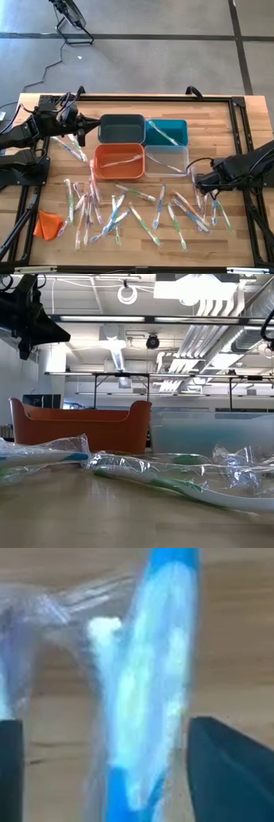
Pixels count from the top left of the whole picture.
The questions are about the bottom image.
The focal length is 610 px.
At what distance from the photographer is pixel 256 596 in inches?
6.29

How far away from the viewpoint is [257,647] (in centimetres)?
16.5

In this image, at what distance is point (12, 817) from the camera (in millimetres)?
89

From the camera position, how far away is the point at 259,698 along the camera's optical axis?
0.171 meters

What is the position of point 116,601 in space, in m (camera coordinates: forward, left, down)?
(0.153, 0.005, -0.021)

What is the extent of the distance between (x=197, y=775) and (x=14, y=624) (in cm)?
6.7

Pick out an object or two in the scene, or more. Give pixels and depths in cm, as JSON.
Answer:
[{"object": "blue-handled toothbrush", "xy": [140, 740], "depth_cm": 14.9}]

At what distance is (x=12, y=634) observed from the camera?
0.149 metres

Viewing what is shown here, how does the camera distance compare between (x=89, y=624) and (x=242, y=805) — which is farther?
(x=89, y=624)

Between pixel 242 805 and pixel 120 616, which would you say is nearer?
pixel 242 805

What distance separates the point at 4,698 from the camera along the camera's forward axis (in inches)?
6.11

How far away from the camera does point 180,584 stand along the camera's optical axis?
135 mm

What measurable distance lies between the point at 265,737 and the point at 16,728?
0.310 feet

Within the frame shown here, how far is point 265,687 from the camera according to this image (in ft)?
0.558

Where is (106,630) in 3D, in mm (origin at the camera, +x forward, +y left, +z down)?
(153, 8, -14)
